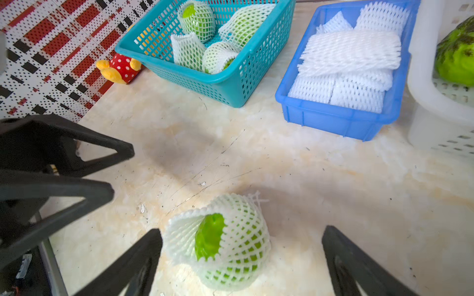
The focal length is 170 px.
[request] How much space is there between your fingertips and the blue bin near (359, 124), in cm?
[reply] 19.0
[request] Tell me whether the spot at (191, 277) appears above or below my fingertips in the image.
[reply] below
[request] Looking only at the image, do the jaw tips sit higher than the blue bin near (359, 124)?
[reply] no
